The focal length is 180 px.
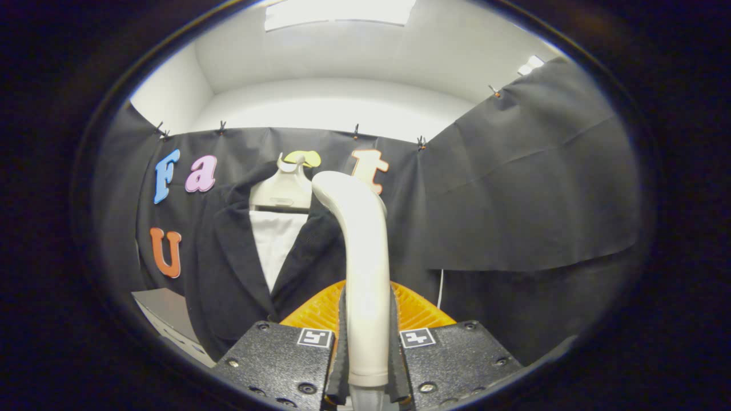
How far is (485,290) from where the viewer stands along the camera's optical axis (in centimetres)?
52.4

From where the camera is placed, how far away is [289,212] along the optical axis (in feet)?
1.017

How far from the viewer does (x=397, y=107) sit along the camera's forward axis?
1.099m

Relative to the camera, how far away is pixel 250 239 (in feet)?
0.863

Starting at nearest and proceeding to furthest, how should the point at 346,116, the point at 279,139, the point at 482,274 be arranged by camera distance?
the point at 482,274
the point at 279,139
the point at 346,116

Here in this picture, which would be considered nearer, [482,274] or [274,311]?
[274,311]

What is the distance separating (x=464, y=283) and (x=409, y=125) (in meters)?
1.084

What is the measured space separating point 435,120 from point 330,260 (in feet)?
4.369

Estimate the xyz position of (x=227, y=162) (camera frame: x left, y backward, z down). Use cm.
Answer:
(67.7, -64.5, -24.6)

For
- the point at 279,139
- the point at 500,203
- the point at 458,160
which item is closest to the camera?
the point at 500,203

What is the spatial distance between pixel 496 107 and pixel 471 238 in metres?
0.560

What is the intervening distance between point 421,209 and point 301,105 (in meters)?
1.017

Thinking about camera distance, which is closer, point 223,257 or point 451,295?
point 223,257

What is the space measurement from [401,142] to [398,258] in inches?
27.73

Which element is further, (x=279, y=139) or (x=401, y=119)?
(x=401, y=119)

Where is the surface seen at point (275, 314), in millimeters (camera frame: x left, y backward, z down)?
(156, -219, 201)

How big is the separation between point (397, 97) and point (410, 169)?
75.6cm

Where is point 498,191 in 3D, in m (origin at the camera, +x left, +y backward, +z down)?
(-0.397, -0.470, -0.058)

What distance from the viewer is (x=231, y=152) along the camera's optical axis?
659 mm

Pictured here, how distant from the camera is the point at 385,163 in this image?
2.953 ft

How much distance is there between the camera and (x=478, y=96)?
1.179 meters

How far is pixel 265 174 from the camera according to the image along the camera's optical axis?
326mm

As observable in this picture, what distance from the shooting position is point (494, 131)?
0.469 m
